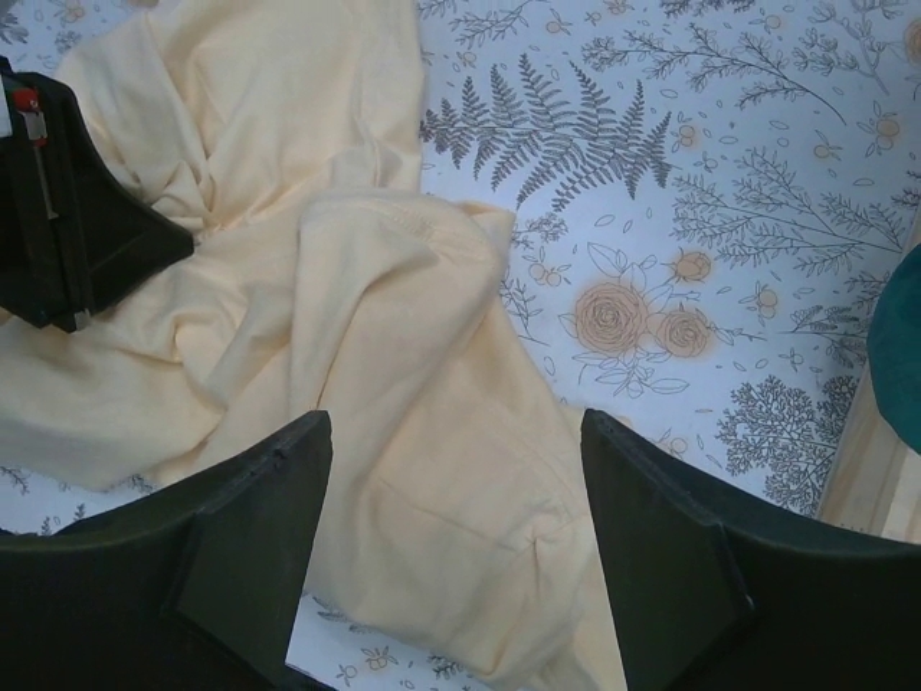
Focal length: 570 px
In the photo, the teal garment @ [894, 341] is found to the right of the gripper.
The left/right displacement of the flowered table cloth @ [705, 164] relative to the tool tip is 144 millimetres right.
In this image, the depth of the teal garment is roughly 251 millimetres.
Measured from the camera, the flowered table cloth is 329 millimetres away.
